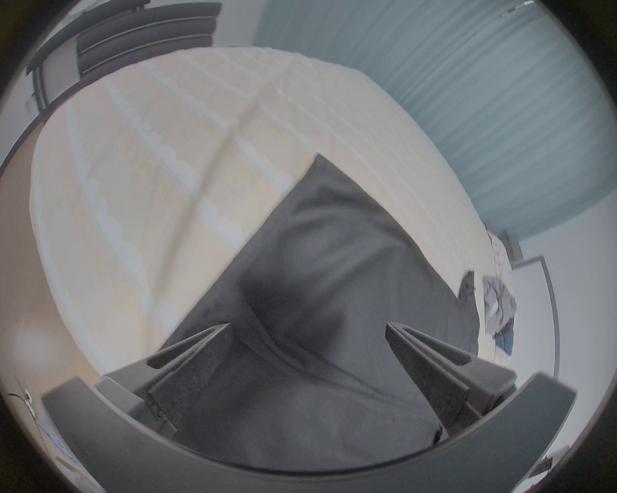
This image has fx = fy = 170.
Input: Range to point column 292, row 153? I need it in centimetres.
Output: 18.5
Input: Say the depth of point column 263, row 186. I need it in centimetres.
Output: 15.4
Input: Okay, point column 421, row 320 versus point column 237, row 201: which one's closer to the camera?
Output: point column 237, row 201
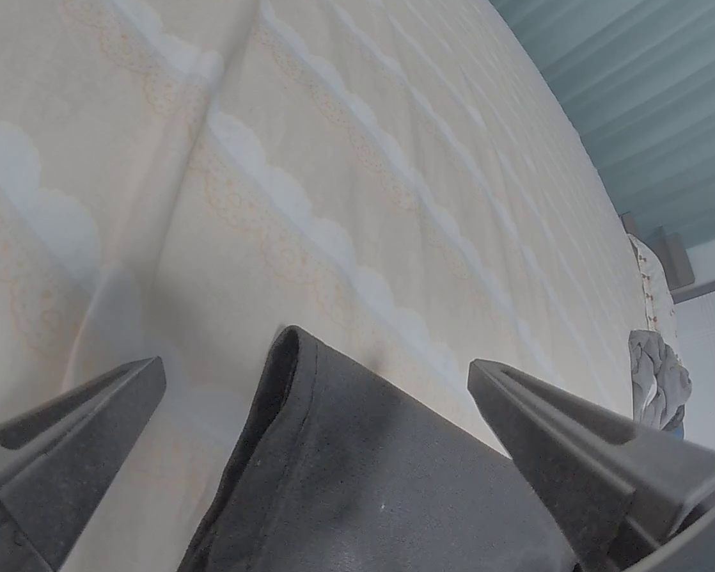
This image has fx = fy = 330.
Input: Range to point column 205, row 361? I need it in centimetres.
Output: 9.5
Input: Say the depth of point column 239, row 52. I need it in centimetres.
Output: 11.9
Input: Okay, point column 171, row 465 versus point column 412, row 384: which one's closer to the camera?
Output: point column 171, row 465
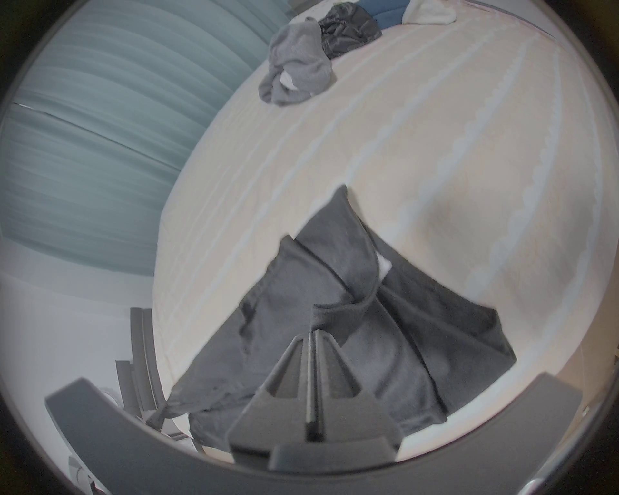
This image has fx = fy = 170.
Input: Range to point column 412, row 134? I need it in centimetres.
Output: 13.6
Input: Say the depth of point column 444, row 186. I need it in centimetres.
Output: 11.4
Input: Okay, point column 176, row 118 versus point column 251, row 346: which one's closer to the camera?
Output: point column 251, row 346
